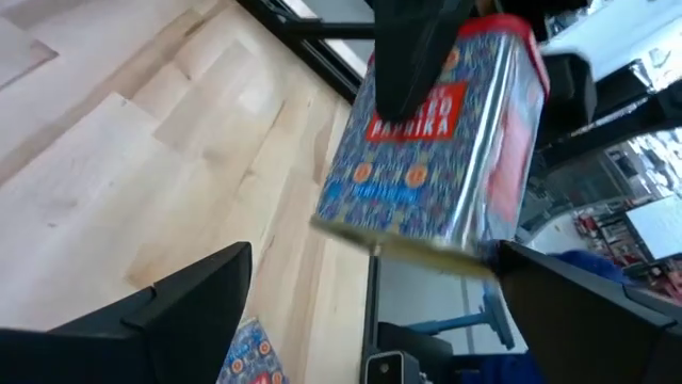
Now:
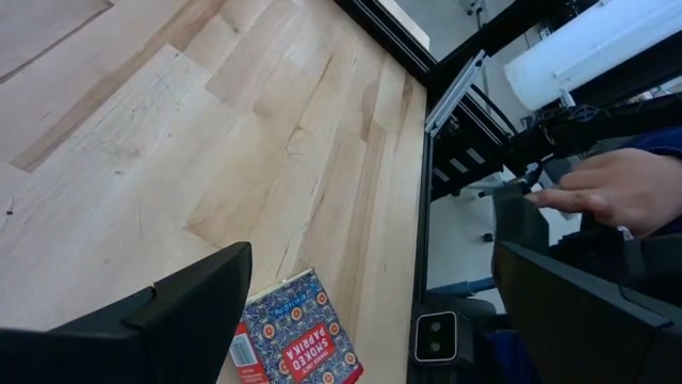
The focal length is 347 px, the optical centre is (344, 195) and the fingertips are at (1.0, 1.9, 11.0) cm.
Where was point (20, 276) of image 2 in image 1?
out of view
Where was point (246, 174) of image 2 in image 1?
[193, 220]
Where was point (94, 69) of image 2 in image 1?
[34, 117]
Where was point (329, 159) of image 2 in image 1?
[280, 202]
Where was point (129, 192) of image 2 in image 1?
[64, 245]
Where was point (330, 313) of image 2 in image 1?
[273, 362]
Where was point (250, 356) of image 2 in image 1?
out of view
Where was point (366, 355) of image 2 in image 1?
out of view
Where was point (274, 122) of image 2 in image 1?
[224, 167]
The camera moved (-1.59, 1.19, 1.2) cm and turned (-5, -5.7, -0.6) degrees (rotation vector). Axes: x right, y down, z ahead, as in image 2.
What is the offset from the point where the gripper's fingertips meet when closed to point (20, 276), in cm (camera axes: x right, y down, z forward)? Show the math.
Match in image 1: out of view, so can't triangulate
Estimated depth ≈ 17.7 cm
Right of the camera ≈ -16.7 cm
Down from the camera ≈ 4.2 cm
Offset = (right, down, depth) − fingertips = (-16.7, 4.2, 17.7) − (1.0, 1.9, 11.0) = (-17.7, 2.3, 6.7) cm
Would closing now pinch that exact spot? no
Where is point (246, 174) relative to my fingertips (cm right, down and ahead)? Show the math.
Match in image 1: (193, 220)
Lens distortion: small
Corrected for the turn = (193, 220) rotated by (5, 5.7, 0.6) degrees = (233, 188)
Shift in y = 188 − 174 = 14 px
Pixels from centre = 188 − 195 = -7 px
Depth = (focal length × move down − pixels from centre × move ahead) ÷ shift = (347 × 1.19 − (-7) × 1.2) ÷ 14 = (412.93 − (-8.4)) ÷ 14 = 421.33 ÷ 14 = 30.1 cm
Right of the camera = (x − centre x) × depth ÷ focal length = (246 − 344) × 30.1 ÷ 347 = -8.5 cm
Down from the camera = (y − centre y) × depth ÷ focal length = (174 − 195) × 30.1 ÷ 347 = -1.8 cm
Offset = (right, down, depth) − fingertips = (-8.5, -1.8, 30.1) − (1.0, 1.9, 11.0) = (-9.5, -3.7, 19.1) cm
Would closing now pinch that exact spot? no
